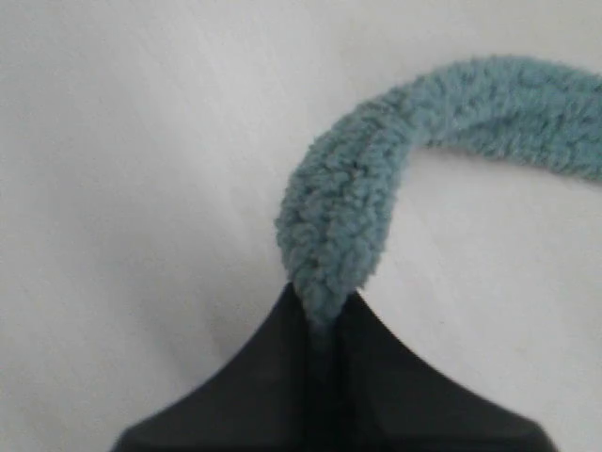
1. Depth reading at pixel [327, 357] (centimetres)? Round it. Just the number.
11
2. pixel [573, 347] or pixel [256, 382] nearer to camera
pixel [256, 382]
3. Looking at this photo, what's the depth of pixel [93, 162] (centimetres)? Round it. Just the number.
17
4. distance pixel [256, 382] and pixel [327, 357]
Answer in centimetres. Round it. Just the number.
4
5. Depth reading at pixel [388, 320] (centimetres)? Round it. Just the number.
18
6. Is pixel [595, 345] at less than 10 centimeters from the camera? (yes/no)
No.
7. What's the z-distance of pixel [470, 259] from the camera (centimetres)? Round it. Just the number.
18
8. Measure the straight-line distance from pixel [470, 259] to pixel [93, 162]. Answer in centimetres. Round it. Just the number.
15
